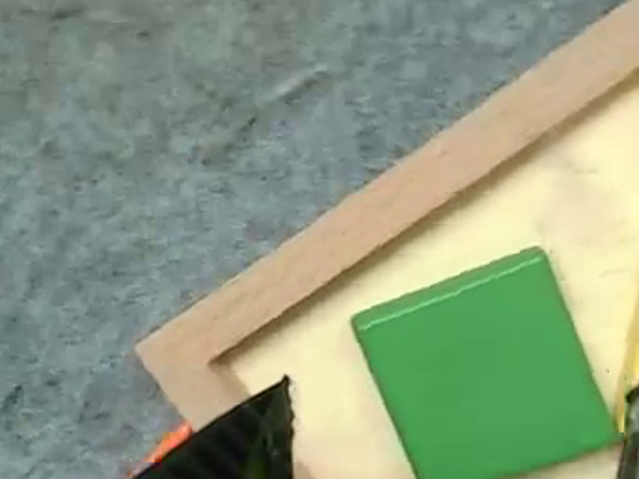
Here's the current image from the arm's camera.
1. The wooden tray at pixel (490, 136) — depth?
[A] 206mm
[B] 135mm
B
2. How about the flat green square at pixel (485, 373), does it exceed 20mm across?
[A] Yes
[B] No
A
